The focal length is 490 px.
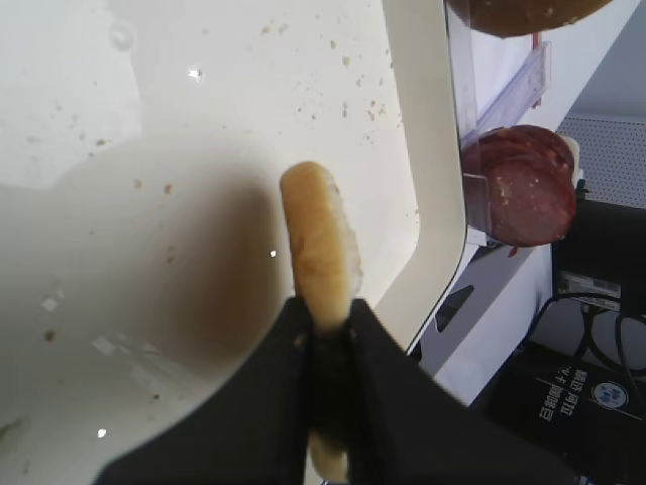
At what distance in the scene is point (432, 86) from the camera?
22.4cm

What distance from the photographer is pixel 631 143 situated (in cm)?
170.2

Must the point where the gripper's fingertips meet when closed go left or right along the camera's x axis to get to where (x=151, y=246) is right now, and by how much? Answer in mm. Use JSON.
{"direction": "left", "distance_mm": 51}

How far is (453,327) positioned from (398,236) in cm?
23.8

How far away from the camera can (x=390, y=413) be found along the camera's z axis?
6.9 centimetres

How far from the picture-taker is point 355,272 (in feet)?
0.373

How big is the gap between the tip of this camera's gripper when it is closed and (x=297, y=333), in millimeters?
26

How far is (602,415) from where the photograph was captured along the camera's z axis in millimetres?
2276

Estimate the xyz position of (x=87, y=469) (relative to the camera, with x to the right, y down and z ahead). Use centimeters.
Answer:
(-6.8, 7.2, 14.4)

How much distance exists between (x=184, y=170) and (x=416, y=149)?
0.443ft

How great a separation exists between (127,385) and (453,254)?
0.184m

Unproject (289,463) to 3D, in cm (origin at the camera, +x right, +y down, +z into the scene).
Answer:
(-0.4, 2.8, 5.7)

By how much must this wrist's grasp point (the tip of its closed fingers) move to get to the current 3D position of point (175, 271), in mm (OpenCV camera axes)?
(-47, -12, 32)

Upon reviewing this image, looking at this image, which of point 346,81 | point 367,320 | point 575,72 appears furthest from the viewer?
point 575,72

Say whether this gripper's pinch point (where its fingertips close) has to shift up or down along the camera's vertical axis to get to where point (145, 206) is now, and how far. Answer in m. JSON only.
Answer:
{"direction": "up", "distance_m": 0.031}

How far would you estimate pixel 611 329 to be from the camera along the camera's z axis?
456 millimetres

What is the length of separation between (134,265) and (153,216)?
0.048 ft

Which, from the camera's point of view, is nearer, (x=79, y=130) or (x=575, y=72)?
(x=79, y=130)

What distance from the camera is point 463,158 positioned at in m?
0.272

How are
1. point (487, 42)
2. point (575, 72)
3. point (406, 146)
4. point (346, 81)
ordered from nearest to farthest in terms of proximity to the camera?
1. point (346, 81)
2. point (406, 146)
3. point (487, 42)
4. point (575, 72)

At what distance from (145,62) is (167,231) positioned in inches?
1.89

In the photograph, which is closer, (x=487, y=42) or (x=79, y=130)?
(x=79, y=130)

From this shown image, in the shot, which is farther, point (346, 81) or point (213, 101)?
point (346, 81)

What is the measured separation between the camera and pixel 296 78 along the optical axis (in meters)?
0.177

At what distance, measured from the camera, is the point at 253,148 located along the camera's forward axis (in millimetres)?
168

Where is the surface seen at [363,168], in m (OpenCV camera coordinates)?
(0.018, -0.023, 0.223)

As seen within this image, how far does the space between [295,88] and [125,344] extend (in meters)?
0.101
